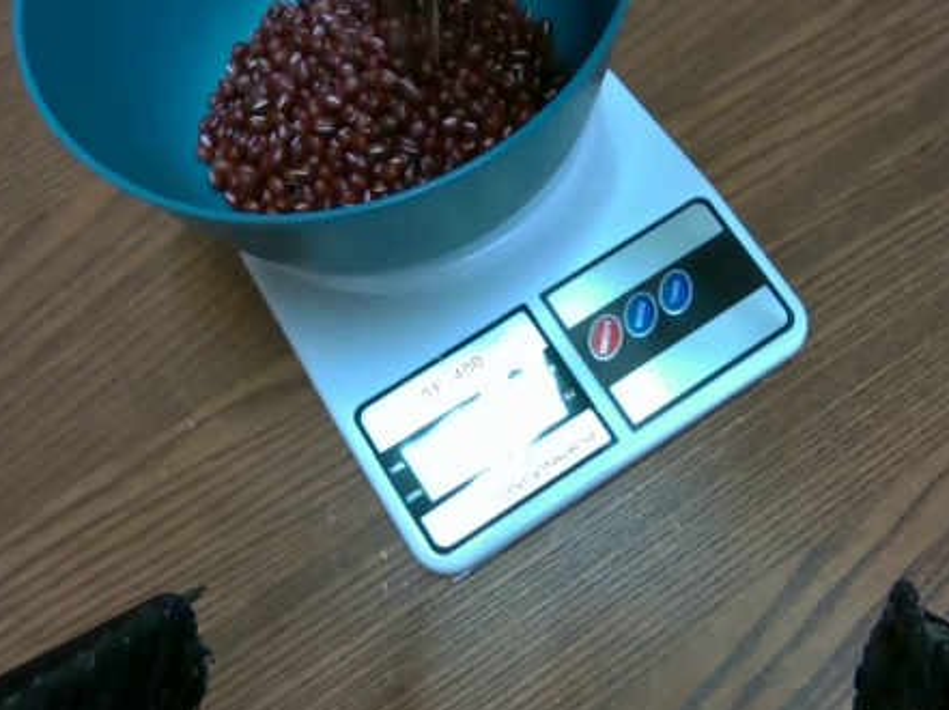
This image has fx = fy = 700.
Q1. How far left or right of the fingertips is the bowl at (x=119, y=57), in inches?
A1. Around 5.1 inches left.

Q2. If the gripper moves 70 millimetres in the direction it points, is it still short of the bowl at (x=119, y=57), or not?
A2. yes

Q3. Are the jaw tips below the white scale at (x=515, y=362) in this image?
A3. Yes.

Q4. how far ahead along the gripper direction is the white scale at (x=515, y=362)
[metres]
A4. About 0.141 metres.

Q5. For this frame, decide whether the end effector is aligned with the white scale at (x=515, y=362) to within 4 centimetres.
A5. yes

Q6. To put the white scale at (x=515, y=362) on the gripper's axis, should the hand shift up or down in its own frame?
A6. Go down.

